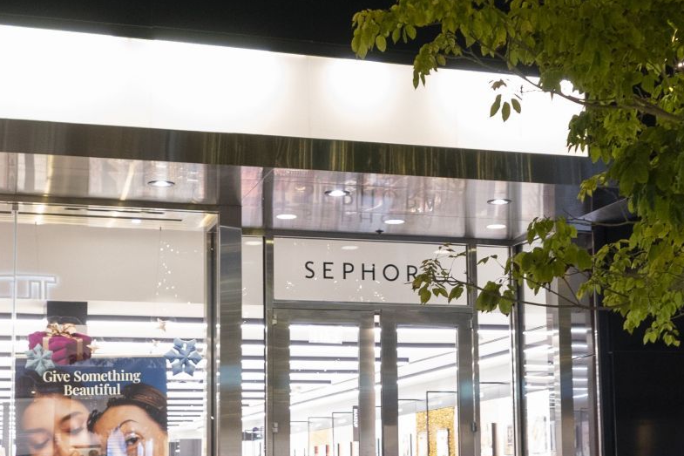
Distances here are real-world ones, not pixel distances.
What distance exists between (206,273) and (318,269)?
1214mm

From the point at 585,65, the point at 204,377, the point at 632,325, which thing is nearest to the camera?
the point at 585,65

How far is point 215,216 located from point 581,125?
4566 millimetres

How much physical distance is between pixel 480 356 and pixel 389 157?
2.94 m

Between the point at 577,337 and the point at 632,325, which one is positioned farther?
the point at 577,337

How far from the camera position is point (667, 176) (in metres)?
4.29

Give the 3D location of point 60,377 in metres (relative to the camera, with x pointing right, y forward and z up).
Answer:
(-2.24, 9.45, -1.19)

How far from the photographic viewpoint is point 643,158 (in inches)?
172

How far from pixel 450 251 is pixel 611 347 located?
5.53ft

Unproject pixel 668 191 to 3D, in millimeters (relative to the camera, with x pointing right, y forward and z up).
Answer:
(1154, 4315, 124)

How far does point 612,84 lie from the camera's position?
5424 mm

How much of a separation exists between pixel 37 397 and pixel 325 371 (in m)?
2.61

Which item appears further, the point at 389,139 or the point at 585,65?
the point at 389,139

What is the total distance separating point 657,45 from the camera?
5.40 metres

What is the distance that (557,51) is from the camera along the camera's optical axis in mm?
5544

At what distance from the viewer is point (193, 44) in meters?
10.2

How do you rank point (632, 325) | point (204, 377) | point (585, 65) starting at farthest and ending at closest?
point (204, 377) → point (632, 325) → point (585, 65)

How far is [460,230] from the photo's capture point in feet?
36.3

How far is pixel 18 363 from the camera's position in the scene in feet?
30.7

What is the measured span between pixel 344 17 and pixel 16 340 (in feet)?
12.8

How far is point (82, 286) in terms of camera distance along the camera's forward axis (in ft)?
31.6

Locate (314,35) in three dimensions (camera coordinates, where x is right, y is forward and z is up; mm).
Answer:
(-235, 10444, 1624)
